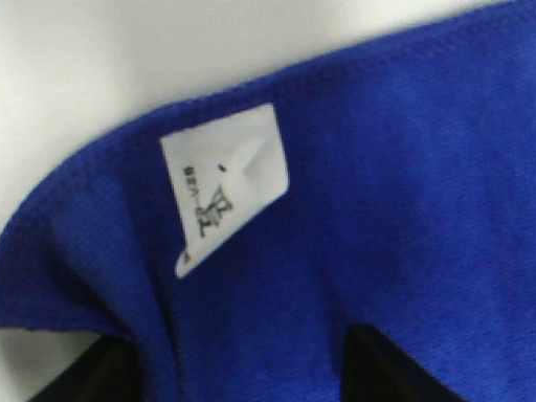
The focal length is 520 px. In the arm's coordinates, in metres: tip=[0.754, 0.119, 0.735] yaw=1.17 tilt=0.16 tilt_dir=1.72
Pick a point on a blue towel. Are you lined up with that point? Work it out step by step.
Blue towel: at (422, 222)
Spot straight below the gripper: (234, 353)
Error right in the picture ≈ 0.045 m
Error up in the picture ≈ 0.032 m
Picture right, in the arm's axes = (cos(yaw), sin(yaw)) = (cos(1.17), sin(1.17)) = (0.390, 0.921)
Picture up, in the arm's axes = (-sin(yaw), cos(yaw)) = (-0.921, 0.390)
Move = error right × picture right + error up × picture up = 0.045 × (0.390, 0.921) + 0.032 × (-0.921, 0.390) = (-0.012, 0.054) m
New position = tip + move = (0.754, 0.119) + (-0.012, 0.054) = (0.742, 0.173) m
Length of the move = √((-0.012)² + 0.054²) = 0.055 m
Lined up (within 0.02 m)? 0.055 ≥ 0.02, so no
